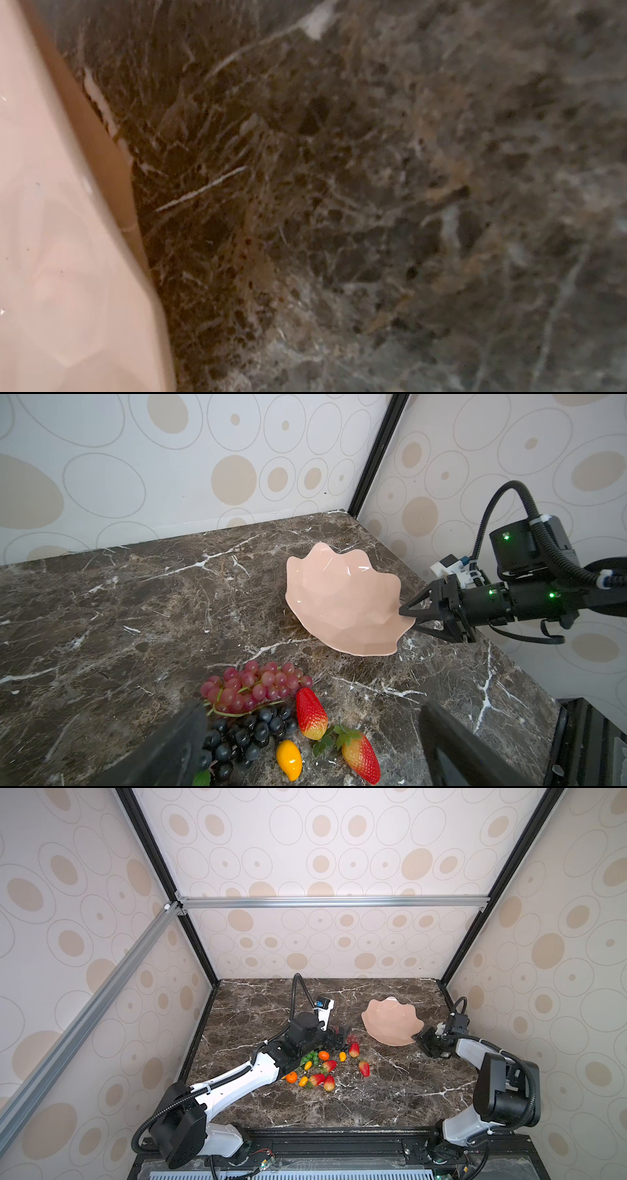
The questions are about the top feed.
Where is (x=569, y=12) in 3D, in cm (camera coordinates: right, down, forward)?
(4.5, -3.1, 9.8)

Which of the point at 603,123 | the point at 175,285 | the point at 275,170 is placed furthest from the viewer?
the point at 175,285

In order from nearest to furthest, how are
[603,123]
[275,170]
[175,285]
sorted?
[603,123] < [275,170] < [175,285]

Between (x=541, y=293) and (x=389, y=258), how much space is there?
3.1 cm

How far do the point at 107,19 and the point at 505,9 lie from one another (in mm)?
117

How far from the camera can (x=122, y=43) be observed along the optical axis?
0.14 meters

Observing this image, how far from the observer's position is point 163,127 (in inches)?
5.57

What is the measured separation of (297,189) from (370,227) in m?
0.02

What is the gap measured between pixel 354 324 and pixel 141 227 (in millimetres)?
80

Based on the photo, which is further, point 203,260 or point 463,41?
point 203,260

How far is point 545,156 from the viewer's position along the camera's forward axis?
0.335 ft

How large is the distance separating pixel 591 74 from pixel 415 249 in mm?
45

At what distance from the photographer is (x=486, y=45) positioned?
0.340ft

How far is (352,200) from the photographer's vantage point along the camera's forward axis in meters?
0.12

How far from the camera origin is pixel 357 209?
0.12 m

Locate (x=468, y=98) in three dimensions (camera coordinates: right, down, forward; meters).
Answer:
(0.031, -0.019, 0.106)

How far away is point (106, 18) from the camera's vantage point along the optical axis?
5.76 inches

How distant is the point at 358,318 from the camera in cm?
12.2

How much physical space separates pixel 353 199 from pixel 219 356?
0.222 feet

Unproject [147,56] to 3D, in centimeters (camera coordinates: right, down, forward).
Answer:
(-5.4, -4.2, 14.1)

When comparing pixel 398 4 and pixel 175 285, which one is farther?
pixel 175 285

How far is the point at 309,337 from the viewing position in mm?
129

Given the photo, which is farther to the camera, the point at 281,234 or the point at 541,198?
the point at 281,234
